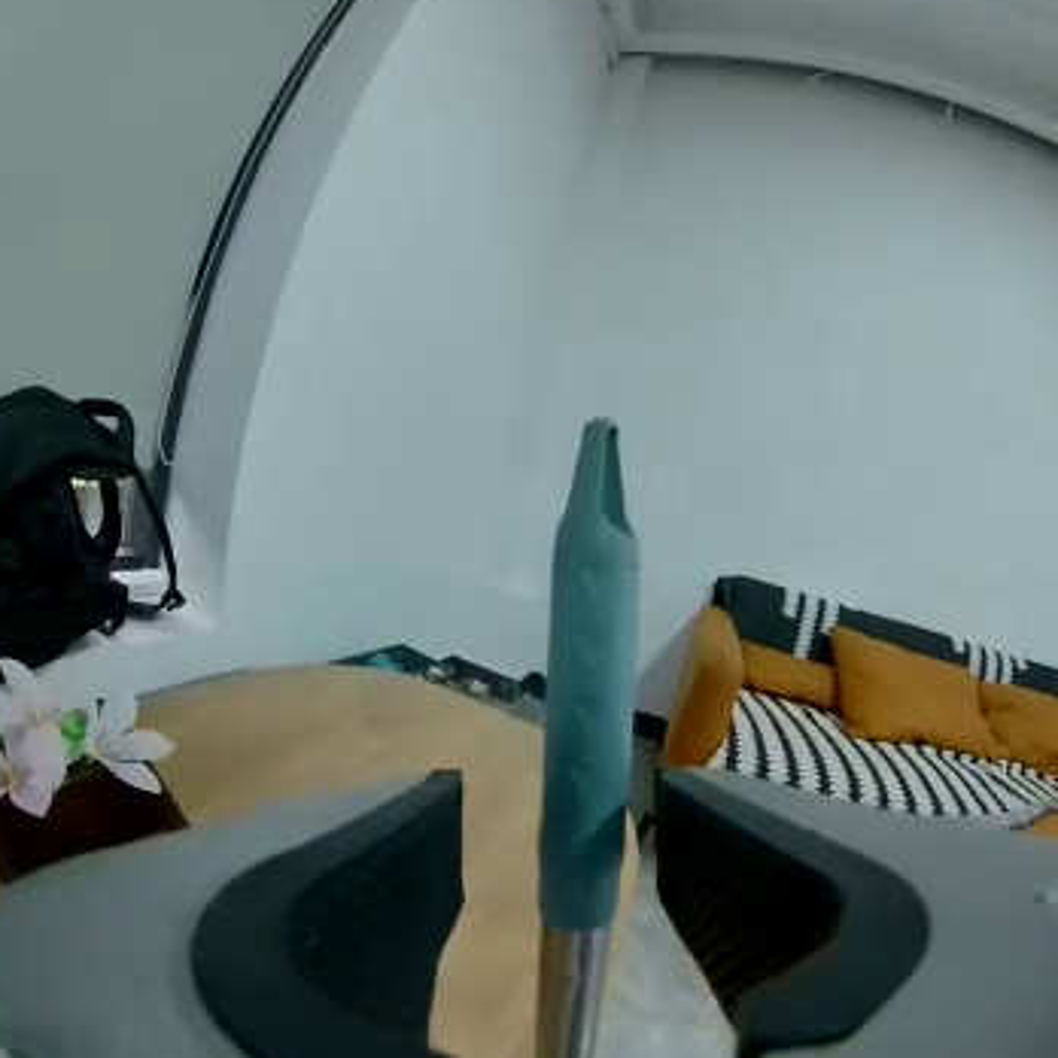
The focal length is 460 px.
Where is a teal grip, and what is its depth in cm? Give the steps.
Pixel: (597, 554)
Edge pixels: (547, 673), (632, 677)
Span in the image = √((632 - 547)² + (677 - 673)²) = 85 px
Physical span ≈ 1.8 cm
Depth = focal length · physical span / span in the image = 460 · 1.8 / 85 = 9.7 cm
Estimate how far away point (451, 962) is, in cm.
23.5
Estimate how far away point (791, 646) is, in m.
1.282
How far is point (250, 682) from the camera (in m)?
0.484
